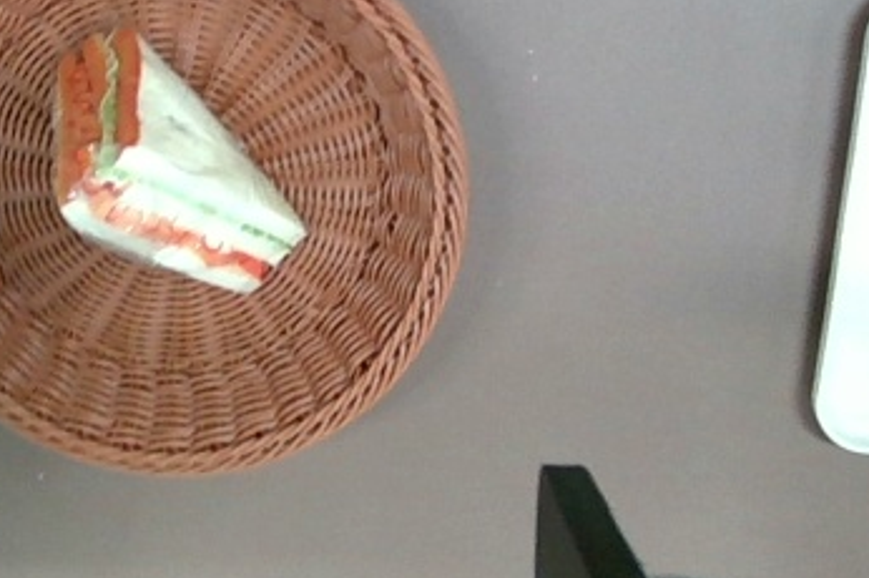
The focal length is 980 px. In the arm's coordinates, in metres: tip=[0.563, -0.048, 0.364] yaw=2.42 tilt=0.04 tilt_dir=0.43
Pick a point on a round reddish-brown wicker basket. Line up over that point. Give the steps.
Round reddish-brown wicker basket: at (131, 365)
Spot straight below the gripper: (314, 128)
Error right in the picture ≈ -0.103 m
Error up in the picture ≈ -0.132 m
Picture right, in the arm's axes = (cos(yaw), sin(yaw)) = (cos(2.42), sin(2.42)) = (-0.751, 0.661)
Picture up, in the arm's axes = (-sin(yaw), cos(yaw)) = (-0.661, -0.751)
Move = error right * picture right + error up * picture up = -0.103 * (-0.751, 0.661) + (-0.132) * (-0.661, -0.751) = (0.165, 0.031) m
Goal = tip + move = (0.563, -0.048) + (0.165, 0.031) = (0.728, -0.017) m
Distance to move = sqrt(0.165^2 + 0.031^2) = 0.168 m
Lined up before moving (within 0.02 m)? 0.168 >= 0.02, so no
